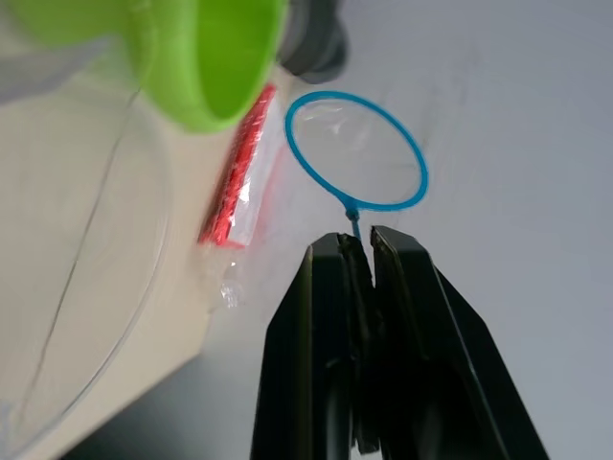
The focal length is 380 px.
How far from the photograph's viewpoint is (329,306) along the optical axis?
6.5 cm

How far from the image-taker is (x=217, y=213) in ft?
1.564

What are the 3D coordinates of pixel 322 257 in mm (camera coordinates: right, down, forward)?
(3, 6, 76)

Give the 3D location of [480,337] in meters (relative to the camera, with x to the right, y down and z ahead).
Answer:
(0.029, 0.019, 0.062)

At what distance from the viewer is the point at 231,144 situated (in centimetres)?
48.9

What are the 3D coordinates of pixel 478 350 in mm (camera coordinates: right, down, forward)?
(28, 20, 60)

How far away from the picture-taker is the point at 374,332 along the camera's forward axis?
0.216 ft

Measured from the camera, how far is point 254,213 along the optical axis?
0.552 m

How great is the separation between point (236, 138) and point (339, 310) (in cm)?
45.2

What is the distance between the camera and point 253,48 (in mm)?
224

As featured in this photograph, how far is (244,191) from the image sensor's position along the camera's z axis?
495 mm

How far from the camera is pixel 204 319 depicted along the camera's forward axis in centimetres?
65.0

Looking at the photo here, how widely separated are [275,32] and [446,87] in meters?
0.443

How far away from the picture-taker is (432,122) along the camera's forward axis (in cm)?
57.0
